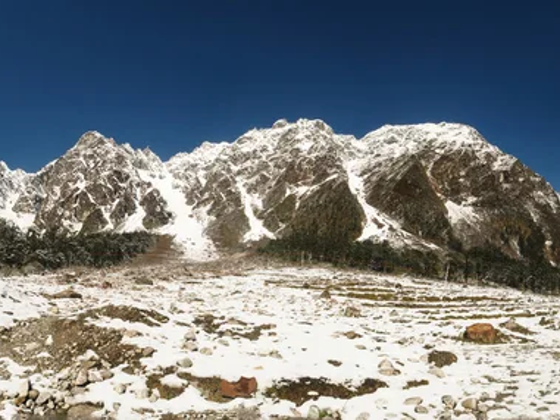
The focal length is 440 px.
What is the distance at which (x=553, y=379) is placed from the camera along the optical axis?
19.0 meters

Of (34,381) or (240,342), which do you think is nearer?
(34,381)

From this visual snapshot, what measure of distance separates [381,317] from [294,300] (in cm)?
1125

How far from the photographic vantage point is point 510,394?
17.5m

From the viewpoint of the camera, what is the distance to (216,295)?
44195 mm

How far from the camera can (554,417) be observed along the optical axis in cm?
1529

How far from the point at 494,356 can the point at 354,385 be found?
9.23 m

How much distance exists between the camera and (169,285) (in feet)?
166

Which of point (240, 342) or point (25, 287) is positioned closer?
point (240, 342)

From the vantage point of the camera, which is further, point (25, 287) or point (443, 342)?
point (25, 287)

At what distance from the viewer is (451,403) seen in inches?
647

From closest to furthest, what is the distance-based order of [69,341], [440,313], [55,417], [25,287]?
[55,417] → [69,341] → [25,287] → [440,313]

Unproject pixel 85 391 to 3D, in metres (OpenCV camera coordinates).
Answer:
(-7.38, 6.94, 15.95)

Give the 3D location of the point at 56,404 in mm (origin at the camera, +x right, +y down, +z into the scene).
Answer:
(-8019, 7039, 14929)

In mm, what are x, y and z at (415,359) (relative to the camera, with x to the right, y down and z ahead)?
(6396, 7268, 22527)

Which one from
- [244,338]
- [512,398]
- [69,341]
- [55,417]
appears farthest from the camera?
[244,338]

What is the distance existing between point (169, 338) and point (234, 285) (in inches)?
1445

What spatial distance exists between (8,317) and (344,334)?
1897 centimetres

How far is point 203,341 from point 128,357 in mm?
4707

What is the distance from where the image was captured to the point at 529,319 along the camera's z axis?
122 feet

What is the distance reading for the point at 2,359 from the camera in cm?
1789

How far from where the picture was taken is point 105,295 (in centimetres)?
3281

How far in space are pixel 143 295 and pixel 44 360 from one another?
18678 mm
